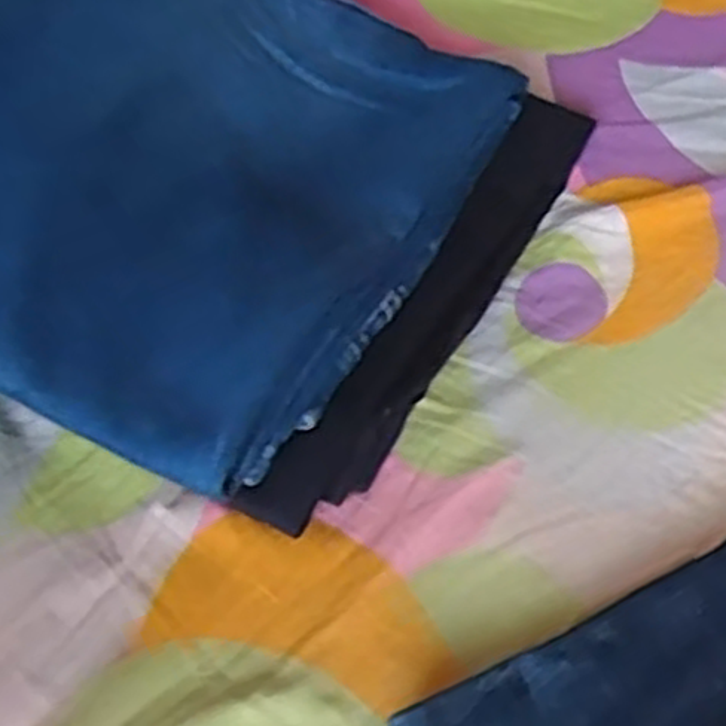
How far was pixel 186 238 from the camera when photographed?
438 mm

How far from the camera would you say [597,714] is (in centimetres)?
36.4

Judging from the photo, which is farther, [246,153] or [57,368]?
[246,153]

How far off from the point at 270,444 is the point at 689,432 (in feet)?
0.590

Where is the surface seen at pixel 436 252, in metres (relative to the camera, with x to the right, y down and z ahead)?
(0.033, -0.049, 0.460)

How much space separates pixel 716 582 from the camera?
1.278 feet

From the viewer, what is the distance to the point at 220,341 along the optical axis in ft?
1.325

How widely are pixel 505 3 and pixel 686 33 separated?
0.336 ft

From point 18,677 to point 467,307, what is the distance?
0.227 meters

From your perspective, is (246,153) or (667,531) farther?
(246,153)

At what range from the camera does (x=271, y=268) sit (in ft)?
1.400

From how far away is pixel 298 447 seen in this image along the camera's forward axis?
0.406 meters

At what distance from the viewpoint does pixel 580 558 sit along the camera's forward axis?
41.0 cm

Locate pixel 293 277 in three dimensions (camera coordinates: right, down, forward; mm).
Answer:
(-27, -35, 419)

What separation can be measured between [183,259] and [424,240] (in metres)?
0.104

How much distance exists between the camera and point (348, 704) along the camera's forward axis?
382mm

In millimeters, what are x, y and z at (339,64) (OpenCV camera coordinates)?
(-11, -145, 501)

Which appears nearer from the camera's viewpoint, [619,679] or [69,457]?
[619,679]

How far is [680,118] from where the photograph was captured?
525 millimetres

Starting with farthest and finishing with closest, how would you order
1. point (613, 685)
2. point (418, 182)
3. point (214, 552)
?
1. point (418, 182)
2. point (214, 552)
3. point (613, 685)

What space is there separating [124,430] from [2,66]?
17.6cm

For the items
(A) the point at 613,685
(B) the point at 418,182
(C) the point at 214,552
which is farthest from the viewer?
(B) the point at 418,182

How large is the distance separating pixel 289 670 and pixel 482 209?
0.720ft
